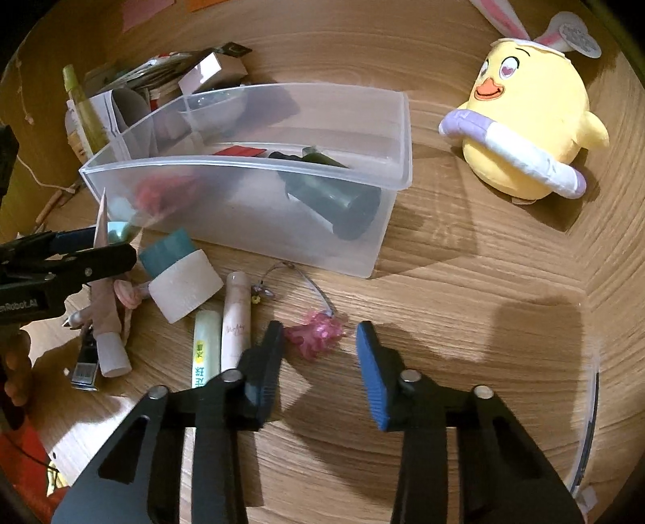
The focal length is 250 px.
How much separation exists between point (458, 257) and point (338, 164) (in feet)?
0.351

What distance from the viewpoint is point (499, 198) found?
0.652 feet

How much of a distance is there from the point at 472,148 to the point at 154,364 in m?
0.298

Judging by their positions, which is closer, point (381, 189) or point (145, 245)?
point (381, 189)

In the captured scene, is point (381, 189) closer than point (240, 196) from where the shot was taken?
Yes

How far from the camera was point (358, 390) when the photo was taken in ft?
0.365

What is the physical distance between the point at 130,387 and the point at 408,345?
168 mm

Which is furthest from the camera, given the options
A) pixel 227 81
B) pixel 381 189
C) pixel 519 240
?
pixel 227 81

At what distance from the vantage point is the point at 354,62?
239 millimetres

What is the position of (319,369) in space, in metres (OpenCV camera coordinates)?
(0.001, 0.051, 0.119)

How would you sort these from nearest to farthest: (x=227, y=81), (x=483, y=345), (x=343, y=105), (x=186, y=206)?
(x=483, y=345), (x=186, y=206), (x=343, y=105), (x=227, y=81)

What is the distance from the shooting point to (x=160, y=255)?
0.437 feet

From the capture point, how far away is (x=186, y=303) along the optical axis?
11.0 centimetres

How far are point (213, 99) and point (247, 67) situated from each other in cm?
11.9

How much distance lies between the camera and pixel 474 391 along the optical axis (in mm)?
64

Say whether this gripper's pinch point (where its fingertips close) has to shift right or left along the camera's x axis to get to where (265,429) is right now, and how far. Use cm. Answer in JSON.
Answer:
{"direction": "left", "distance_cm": 2.6}

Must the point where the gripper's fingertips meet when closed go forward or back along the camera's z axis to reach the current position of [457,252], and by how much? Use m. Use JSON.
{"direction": "forward", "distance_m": 0.030}

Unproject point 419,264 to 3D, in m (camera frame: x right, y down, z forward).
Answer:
(0.067, -0.003, 0.155)

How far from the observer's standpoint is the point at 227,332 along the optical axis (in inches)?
4.60

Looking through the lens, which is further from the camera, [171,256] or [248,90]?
[248,90]

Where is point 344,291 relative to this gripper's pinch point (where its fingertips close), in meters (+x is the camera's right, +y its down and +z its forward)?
(0.015, -0.023, 0.017)

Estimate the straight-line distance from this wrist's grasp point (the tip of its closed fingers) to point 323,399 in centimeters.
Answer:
3.4

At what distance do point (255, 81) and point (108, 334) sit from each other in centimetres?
36.9

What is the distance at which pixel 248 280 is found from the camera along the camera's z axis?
0.142 m

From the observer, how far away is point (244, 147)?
248mm

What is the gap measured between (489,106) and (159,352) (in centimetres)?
31.0

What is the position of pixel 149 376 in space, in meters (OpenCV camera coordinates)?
(-0.100, 0.064, 0.113)
